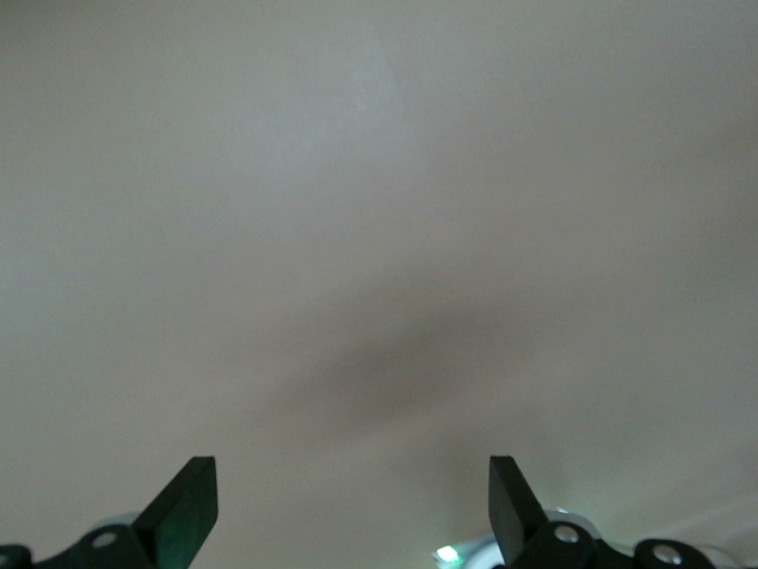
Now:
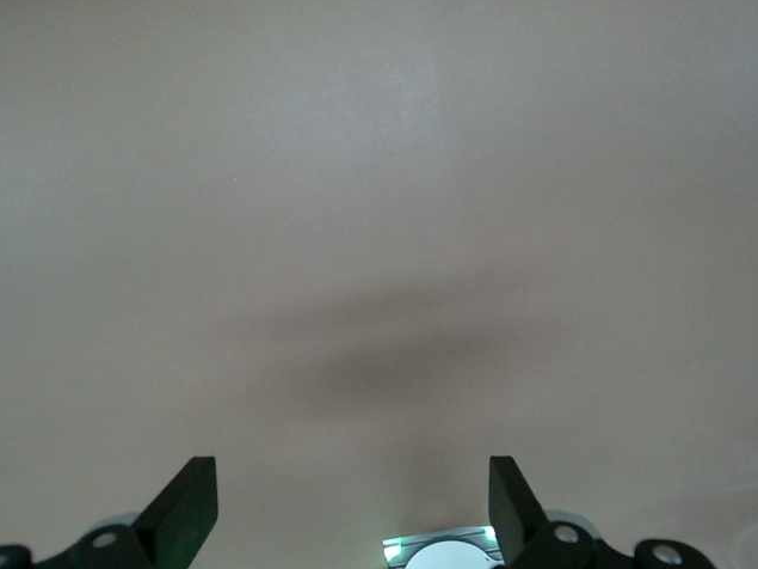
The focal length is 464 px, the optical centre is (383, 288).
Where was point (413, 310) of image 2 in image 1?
[412, 305]
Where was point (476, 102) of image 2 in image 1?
[431, 69]
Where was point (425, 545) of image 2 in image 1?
[479, 548]
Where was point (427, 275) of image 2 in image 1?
[420, 265]
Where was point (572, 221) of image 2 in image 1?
[561, 175]
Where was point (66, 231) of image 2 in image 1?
[30, 301]
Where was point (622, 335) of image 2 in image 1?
[641, 284]
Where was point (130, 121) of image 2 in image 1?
[70, 170]
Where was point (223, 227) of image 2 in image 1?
[193, 261]
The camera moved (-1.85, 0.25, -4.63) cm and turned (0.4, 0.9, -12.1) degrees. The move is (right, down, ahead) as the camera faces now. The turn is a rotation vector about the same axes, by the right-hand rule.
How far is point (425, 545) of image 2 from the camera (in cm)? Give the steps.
In image 1: (479, 548)
Lens distortion: small
Without the rotation = (479, 548) rotated by (-0.4, -0.9, 12.1) degrees = (415, 565)
Parallax in y = 565 - 545 = 20 px
Pixels from centre = 565 - 288 = 277 px
Depth = (focal length · move down - pixels from centre · move ahead) / parallax = (464 · 0.25 - 277 · (-4.63)) / 20 = (116 - (-1282.51)) / 20 = 1398.51 / 20 = 69.9 cm
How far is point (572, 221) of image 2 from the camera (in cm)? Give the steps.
In image 1: (561, 175)
Lens distortion: small
Without the rotation = (561, 175) rotated by (-0.4, -0.9, 12.1) degrees = (572, 218)
Parallax in y = 218 - 221 = -3 px, too small to triangulate
Estimated depth ≈ 59.6 cm
